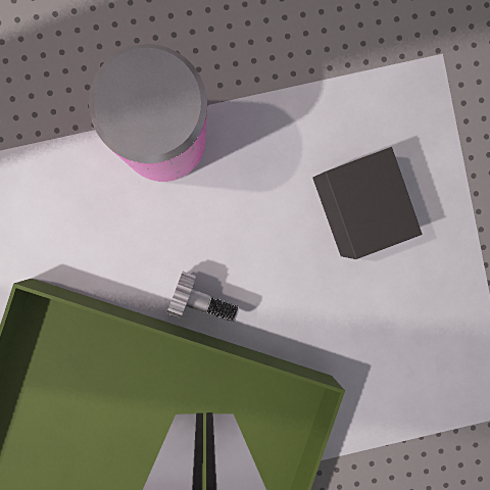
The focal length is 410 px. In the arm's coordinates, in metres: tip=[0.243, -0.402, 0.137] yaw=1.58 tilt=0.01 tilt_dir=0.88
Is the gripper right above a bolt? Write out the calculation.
Bolt: pixel (199, 301)
Spot straight below the gripper: (202, 297)
Offset right in the image ~ -0.002 m
Offset up in the image ~ -0.004 m
Image right, in the arm's axes = (cos(yaw), sin(yaw)) = (cos(1.58), sin(1.58)) = (-0.009, 1.000)
Image up, in the arm's axes = (-sin(yaw), cos(yaw)) = (-1.000, -0.009)
Move = offset right * image right + offset up * image up = -0.002 * (-0.009, 1.000) + (-0.004) * (-1.000, -0.009) = (0.004, -0.002) m
New position = tip + move = (0.243, -0.402) + (0.004, -0.002) = (0.247, -0.404) m
Length of the move = sqrt(0.004**2 + (-0.002)**2) = 0.004 m
Lined up (within 0.02 m)? 0.004 < 0.02, so yes
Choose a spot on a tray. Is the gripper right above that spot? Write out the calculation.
Tray: pixel (126, 397)
Spot straight below the gripper: (202, 297)
Offset right in the image ~ -0.067 m
Offset up in the image ~ -0.094 m
Image right, in the arm's axes = (cos(yaw), sin(yaw)) = (cos(1.58), sin(1.58)) = (-0.009, 1.000)
Image up, in the arm's axes = (-sin(yaw), cos(yaw)) = (-1.000, -0.009)
Move = offset right * image right + offset up * image up = -0.067 * (-0.009, 1.000) + (-0.094) * (-1.000, -0.009) = (0.095, -0.066) m
New position = tip + move = (0.243, -0.402) + (0.095, -0.066) = (0.338, -0.468) m
Length of the move = sqrt(0.095**2 + (-0.066)**2) = 0.116 m
Lined up (within 0.02 m)? 0.116 >= 0.02, so no
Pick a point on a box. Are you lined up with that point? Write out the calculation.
Box: pixel (368, 204)
Spot straight below the gripper: (202, 297)
Offset right in the image ~ 0.134 m
Offset up in the image ~ 0.077 m
Image right, in the arm's axes = (cos(yaw), sin(yaw)) = (cos(1.58), sin(1.58)) = (-0.009, 1.000)
Image up, in the arm's axes = (-sin(yaw), cos(yaw)) = (-1.000, -0.009)
Move = offset right * image right + offset up * image up = 0.134 * (-0.009, 1.000) + 0.077 * (-1.000, -0.009) = (-0.078, 0.133) m
New position = tip + move = (0.243, -0.402) + (-0.078, 0.133) = (0.165, -0.269) m
Length of the move = sqrt((-0.078)**2 + 0.133**2) = 0.154 m
Lined up (within 0.02 m)? 0.154 >= 0.02, so no
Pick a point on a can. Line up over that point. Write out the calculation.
Can: pixel (151, 110)
Spot straight below the gripper: (202, 297)
Offset right in the image ~ -0.031 m
Offset up in the image ~ 0.129 m
Image right, in the arm's axes = (cos(yaw), sin(yaw)) = (cos(1.58), sin(1.58)) = (-0.009, 1.000)
Image up, in the arm's axes = (-sin(yaw), cos(yaw)) = (-1.000, -0.009)
Move = offset right * image right + offset up * image up = -0.031 * (-0.009, 1.000) + 0.129 * (-1.000, -0.009) = (-0.129, -0.032) m
New position = tip + move = (0.243, -0.402) + (-0.129, -0.032) = (0.114, -0.434) m
Length of the move = sqrt((-0.129)**2 + (-0.032)**2) = 0.133 m
Lined up to begin with (within 0.02 m)? 0.133 >= 0.02, so no
